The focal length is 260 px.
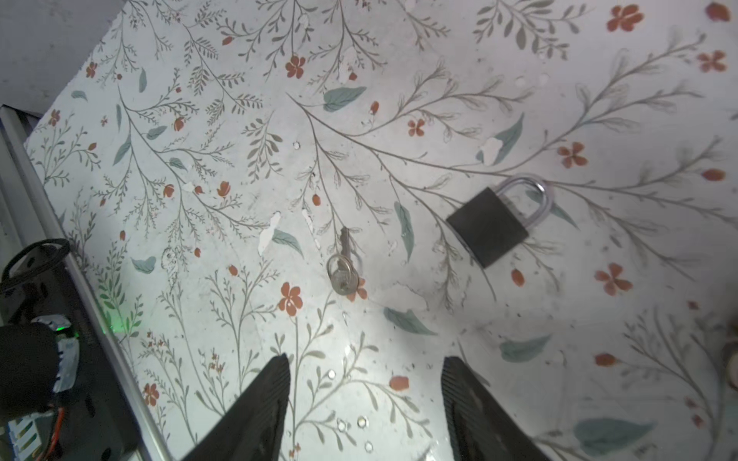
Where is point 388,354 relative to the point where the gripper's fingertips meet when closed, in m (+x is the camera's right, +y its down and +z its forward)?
(0.013, 0.020, 0.055)

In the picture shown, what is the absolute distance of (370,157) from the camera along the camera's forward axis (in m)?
0.17

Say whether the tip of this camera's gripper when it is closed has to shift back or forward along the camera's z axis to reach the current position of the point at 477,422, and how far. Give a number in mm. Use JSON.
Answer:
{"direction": "back", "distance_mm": 28}

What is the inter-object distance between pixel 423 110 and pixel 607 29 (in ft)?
0.35

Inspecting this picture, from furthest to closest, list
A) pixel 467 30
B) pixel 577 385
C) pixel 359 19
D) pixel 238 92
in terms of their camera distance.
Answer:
pixel 238 92
pixel 359 19
pixel 467 30
pixel 577 385

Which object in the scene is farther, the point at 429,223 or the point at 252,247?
the point at 252,247

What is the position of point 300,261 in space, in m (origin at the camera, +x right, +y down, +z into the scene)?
(-0.045, 0.023, 0.173)

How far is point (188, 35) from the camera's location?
0.24 meters

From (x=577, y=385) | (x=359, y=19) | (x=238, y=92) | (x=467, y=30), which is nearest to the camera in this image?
(x=577, y=385)

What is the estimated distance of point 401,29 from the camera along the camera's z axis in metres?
0.18

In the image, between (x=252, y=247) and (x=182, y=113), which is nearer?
(x=252, y=247)

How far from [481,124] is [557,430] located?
15.4 centimetres

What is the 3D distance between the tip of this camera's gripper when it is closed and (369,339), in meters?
0.06

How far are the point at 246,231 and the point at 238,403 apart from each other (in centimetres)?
13.6

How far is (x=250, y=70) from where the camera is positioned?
213mm

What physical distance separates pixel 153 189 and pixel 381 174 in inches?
7.87

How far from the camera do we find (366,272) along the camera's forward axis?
16.0cm

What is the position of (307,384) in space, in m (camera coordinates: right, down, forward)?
(-0.037, 0.092, 0.159)

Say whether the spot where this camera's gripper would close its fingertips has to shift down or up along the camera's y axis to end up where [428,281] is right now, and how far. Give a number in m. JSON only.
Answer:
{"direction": "up", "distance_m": 0.020}

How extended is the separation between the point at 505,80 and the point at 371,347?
0.17 metres

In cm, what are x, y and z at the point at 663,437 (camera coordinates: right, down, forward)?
(13.0, 8.8, 11.3)

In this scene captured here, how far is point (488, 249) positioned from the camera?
134mm

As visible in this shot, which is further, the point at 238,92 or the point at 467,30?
the point at 238,92

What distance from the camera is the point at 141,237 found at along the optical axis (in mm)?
216

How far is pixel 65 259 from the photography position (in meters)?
0.23

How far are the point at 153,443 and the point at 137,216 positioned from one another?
0.532ft

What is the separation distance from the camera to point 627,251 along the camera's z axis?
0.416 ft
